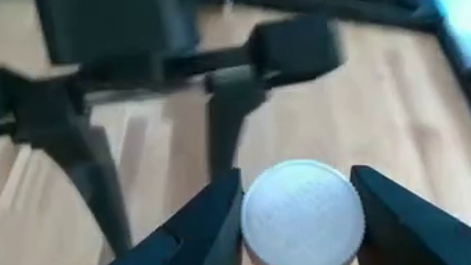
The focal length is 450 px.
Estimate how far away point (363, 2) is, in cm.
67.2
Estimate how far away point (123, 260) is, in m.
0.064
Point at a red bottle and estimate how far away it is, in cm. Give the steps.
Position in the image: (299, 233)
Edge pixels: (244, 246), (359, 246)
Span in pixels = 359 - 244 = 115 px
Physical span ≈ 2.3 cm
Depth = focal length × physical span / span in pixels = 450 × 2.3 / 115 = 9.0 cm
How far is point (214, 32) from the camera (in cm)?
57.2
